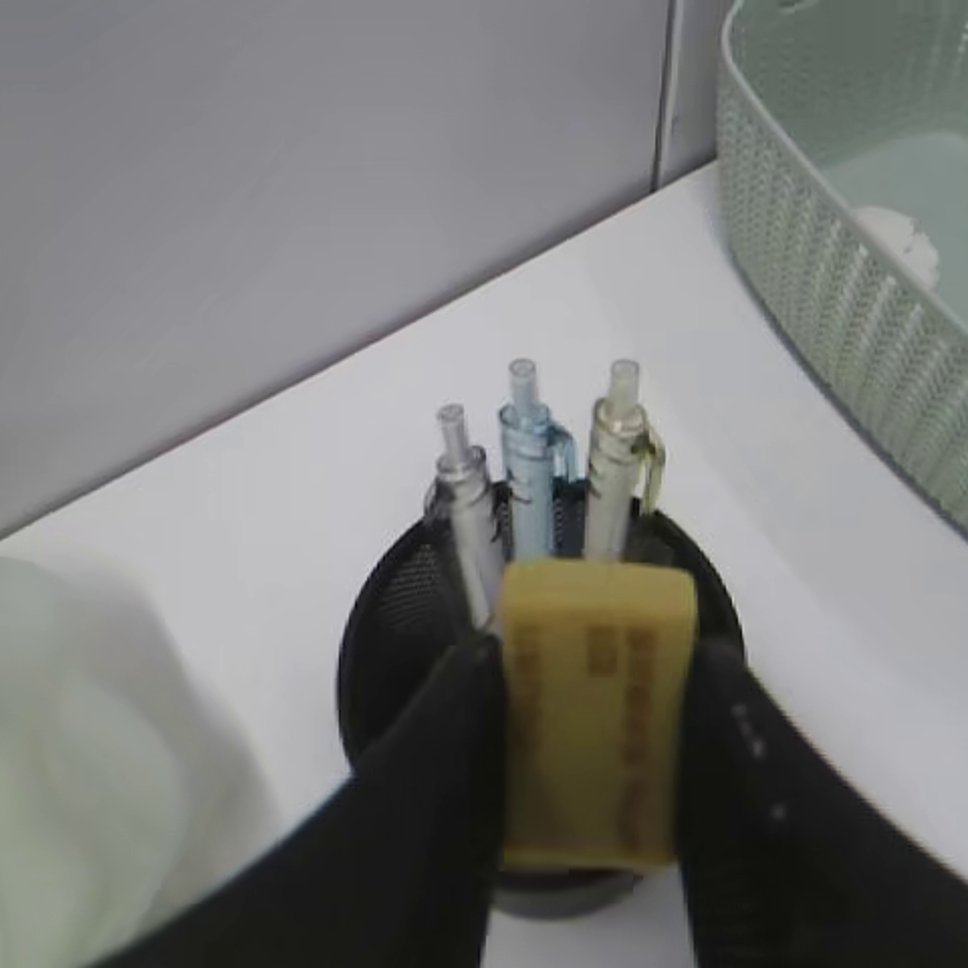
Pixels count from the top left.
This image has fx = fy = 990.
The camera sees the pen holder at (398, 640) at a depth of 211 mm.
Edge to edge, the eraser at (593, 706) spans 18 mm.
The object referred to as the eraser at (593, 706) is roughly 35 mm long.
The eraser at (593, 706) lies at roughly 105 mm from the camera.
